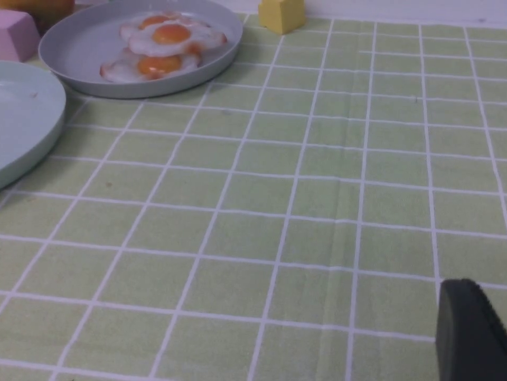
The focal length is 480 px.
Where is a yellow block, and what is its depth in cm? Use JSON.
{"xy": [289, 19], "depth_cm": 50.0}
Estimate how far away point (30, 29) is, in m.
0.459
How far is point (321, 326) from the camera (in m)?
0.256
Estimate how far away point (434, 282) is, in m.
0.278
